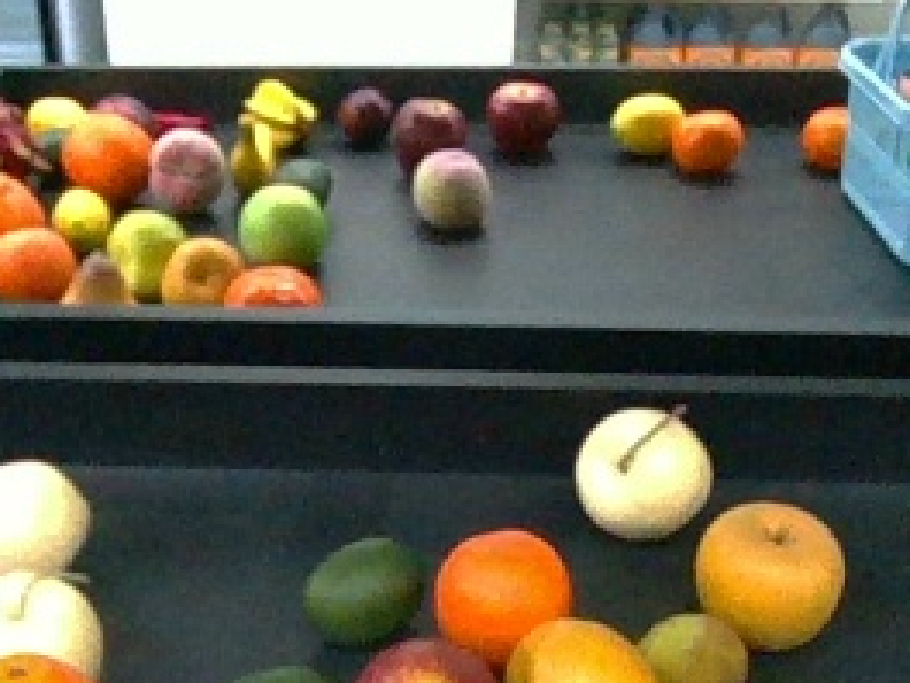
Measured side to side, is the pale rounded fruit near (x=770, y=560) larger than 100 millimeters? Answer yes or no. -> No
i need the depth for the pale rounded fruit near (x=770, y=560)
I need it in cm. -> Maybe 80.4 centimeters.
